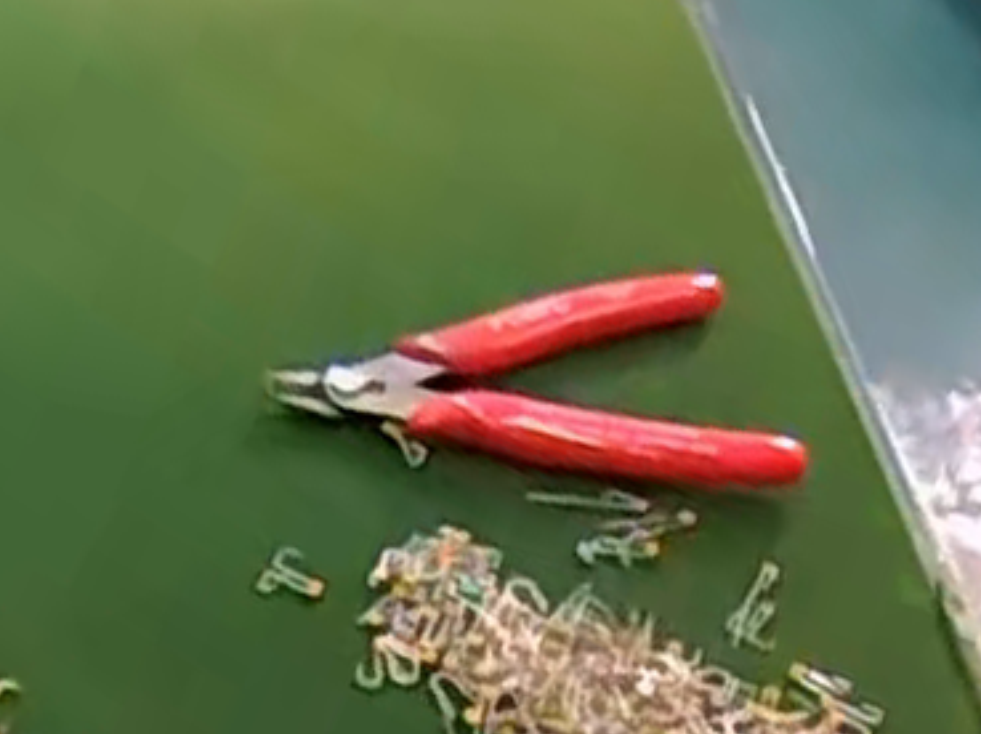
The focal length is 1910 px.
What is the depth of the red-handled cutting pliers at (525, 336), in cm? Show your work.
Edges: (307, 414), (784, 434)
Physical size parallel to the image plane ≈ 11.5 cm
Apparent size = √((784 - 307)² + (434 - 414)²) = 477 px
Depth = focal length · physical size / apparent size = 1910 · 11.5 / 477 = 46.0 cm
